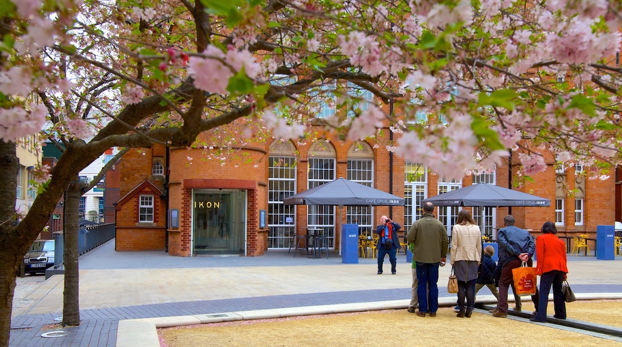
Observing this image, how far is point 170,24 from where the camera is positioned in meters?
9.36

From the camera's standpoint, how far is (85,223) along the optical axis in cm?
3928

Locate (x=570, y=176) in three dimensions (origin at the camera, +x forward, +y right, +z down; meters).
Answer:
(25.42, 12.23, 0.15)

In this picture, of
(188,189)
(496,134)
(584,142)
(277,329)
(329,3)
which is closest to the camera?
(496,134)

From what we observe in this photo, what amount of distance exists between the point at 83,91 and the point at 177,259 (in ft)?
32.5

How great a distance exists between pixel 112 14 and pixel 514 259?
279 inches

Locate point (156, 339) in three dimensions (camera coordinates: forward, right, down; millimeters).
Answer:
(6770, -1937, 2080)

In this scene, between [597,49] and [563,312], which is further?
[563,312]

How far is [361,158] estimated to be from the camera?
23.5 m

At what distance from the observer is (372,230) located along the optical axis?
76.5 feet

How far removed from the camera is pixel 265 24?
471cm

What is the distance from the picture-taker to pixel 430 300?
8914 millimetres

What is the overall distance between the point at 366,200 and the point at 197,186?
19.9ft

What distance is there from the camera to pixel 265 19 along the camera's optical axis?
4723 millimetres

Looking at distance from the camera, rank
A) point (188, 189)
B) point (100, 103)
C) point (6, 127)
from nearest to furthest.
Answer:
point (6, 127), point (100, 103), point (188, 189)

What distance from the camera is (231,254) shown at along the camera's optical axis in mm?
20000

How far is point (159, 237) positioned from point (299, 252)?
5.93 metres

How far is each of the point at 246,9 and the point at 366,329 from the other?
5863 mm

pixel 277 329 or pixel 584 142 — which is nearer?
pixel 584 142

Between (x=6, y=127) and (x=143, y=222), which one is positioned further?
(x=143, y=222)

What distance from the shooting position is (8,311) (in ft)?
16.9

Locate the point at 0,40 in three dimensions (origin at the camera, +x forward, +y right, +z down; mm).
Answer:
(4148, -2386, -1022)

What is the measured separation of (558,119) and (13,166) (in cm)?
497
